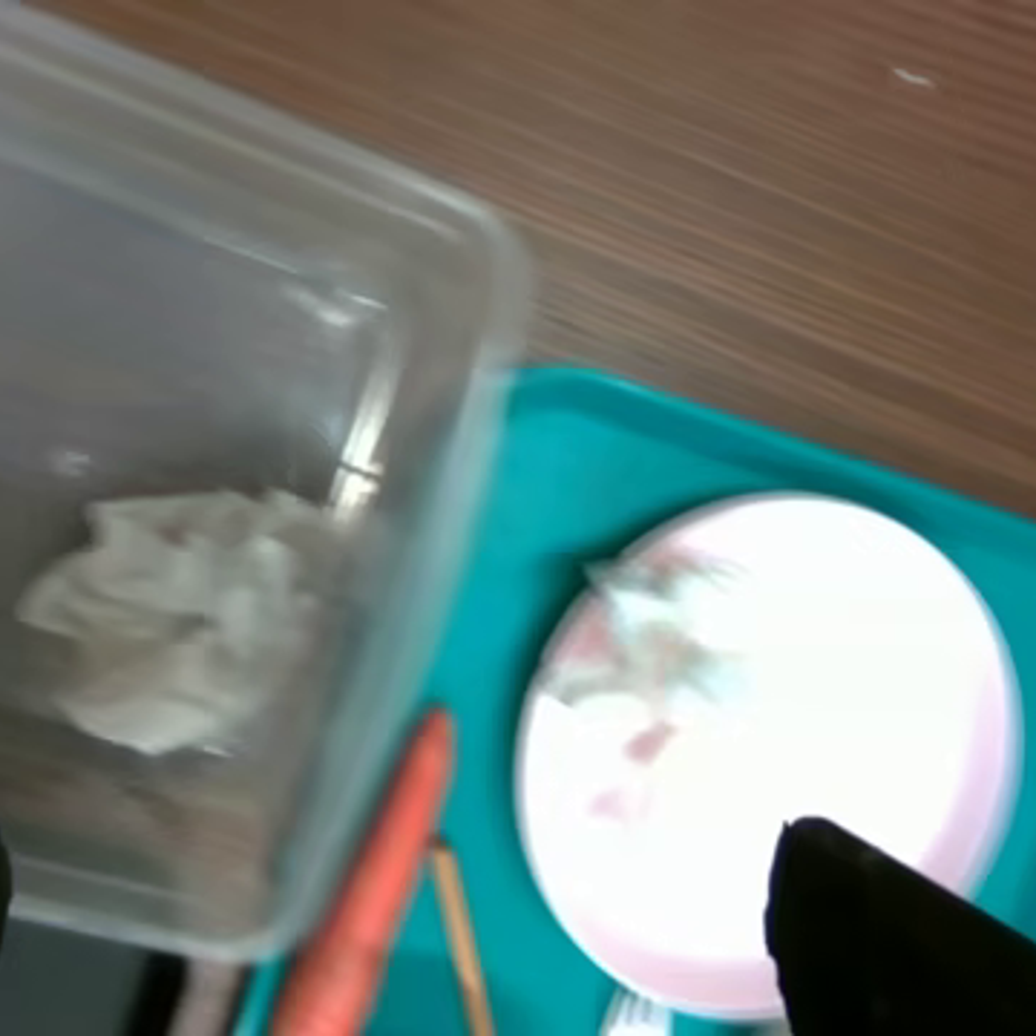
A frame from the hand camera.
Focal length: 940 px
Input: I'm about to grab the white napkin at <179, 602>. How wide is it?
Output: 87 millimeters
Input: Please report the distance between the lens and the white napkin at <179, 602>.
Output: 268 millimeters
